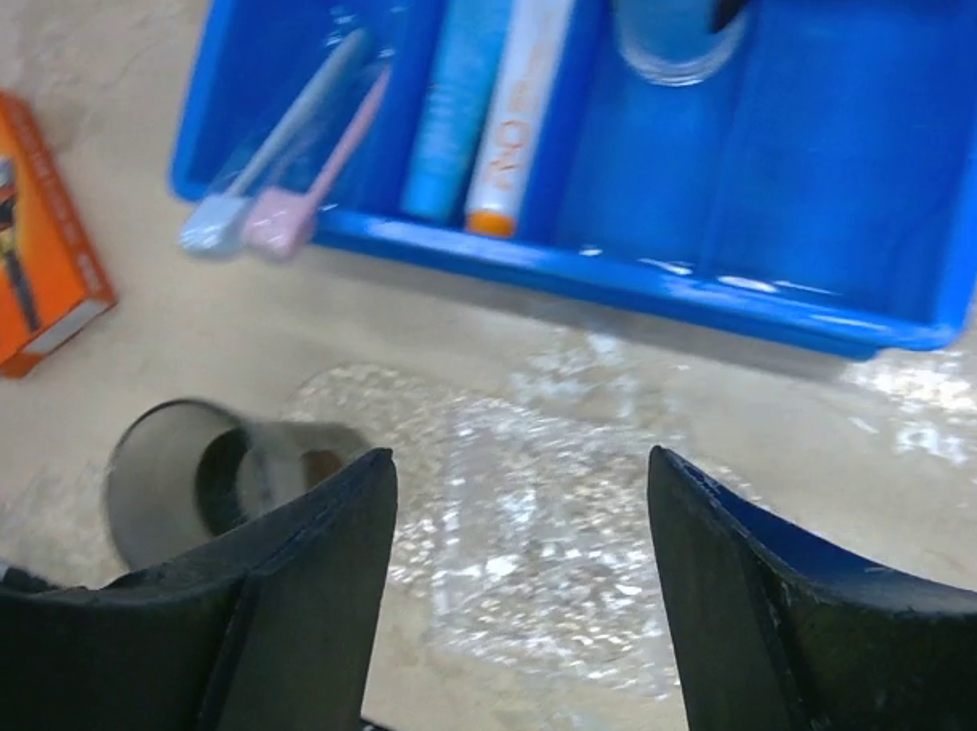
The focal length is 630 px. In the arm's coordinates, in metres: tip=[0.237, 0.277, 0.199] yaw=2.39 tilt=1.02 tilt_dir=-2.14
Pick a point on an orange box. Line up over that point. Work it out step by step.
Orange box: pixel (55, 287)
Going straight down, the gripper lands at: (621, 461)
Gap right in the image ~ -0.352 m
Gap up in the image ~ 0.108 m
Image right, in the arm's axes = (cos(yaw), sin(yaw)) = (cos(2.39), sin(2.39)) = (-0.731, 0.683)
Image up, in the arm's axes = (-sin(yaw), cos(yaw)) = (-0.683, -0.731)
Move = gap right * image right + gap up * image up = -0.352 * (-0.731, 0.683) + 0.108 * (-0.683, -0.731) = (0.184, -0.319) m
New position = tip + move = (0.237, 0.277) + (0.184, -0.319) = (0.421, -0.042) m
Length of the move = sqrt(0.184**2 + (-0.319)**2) = 0.368 m
Lined up before moving (within 0.02 m)? 0.368 >= 0.02, so no
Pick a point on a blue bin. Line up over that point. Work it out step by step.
Blue bin: pixel (799, 199)
Going straight down, the gripper lands at: (621, 461)
Gap right in the image ~ 0.090 m
Gap up in the image ~ 0.126 m
Image right, in the arm's axes = (cos(yaw), sin(yaw)) = (cos(2.39), sin(2.39)) = (-0.731, 0.683)
Image up, in the arm's axes = (-sin(yaw), cos(yaw)) = (-0.683, -0.731)
Move = gap right * image right + gap up * image up = 0.090 * (-0.731, 0.683) + 0.126 * (-0.683, -0.731) = (-0.152, -0.031) m
New position = tip + move = (0.237, 0.277) + (-0.152, -0.031) = (0.085, 0.246) m
Length of the move = sqrt((-0.152)**2 + (-0.031)**2) = 0.155 m
Lined up before moving (within 0.02 m)? 0.155 >= 0.02, so no
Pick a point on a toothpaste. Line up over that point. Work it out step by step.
Toothpaste: pixel (539, 24)
Going straight down, the gripper lands at: (621, 461)
Gap right in the image ~ -0.033 m
Gap up in the image ~ 0.223 m
Image right, in the arm's axes = (cos(yaw), sin(yaw)) = (cos(2.39), sin(2.39)) = (-0.731, 0.683)
Image up, in the arm's axes = (-sin(yaw), cos(yaw)) = (-0.683, -0.731)
Move = gap right * image right + gap up * image up = -0.033 * (-0.731, 0.683) + 0.223 * (-0.683, -0.731) = (-0.128, -0.186) m
New position = tip + move = (0.237, 0.277) + (-0.128, -0.186) = (0.109, 0.091) m
Length of the move = sqrt((-0.128)**2 + (-0.186)**2) = 0.226 m
Lined up before moving (within 0.02 m)? 0.226 >= 0.02, so no
